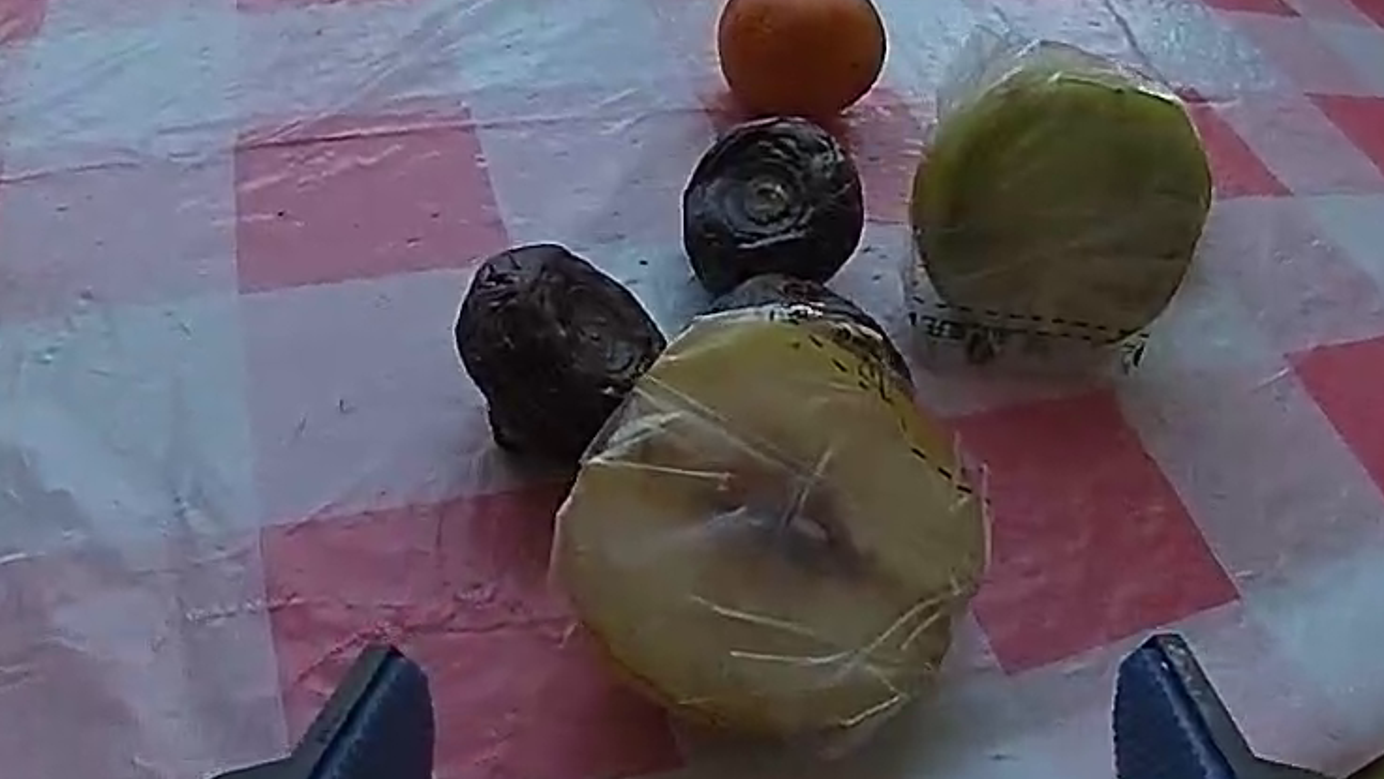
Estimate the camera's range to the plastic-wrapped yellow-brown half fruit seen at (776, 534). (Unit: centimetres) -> 16.3 cm.
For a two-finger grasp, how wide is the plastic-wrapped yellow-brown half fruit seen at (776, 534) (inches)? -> 2.3 in.
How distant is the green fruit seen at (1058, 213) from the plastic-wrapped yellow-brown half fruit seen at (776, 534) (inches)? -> 3.8 in.
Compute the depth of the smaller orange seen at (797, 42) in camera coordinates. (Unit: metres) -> 0.265 m.
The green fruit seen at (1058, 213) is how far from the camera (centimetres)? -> 22.1 cm.
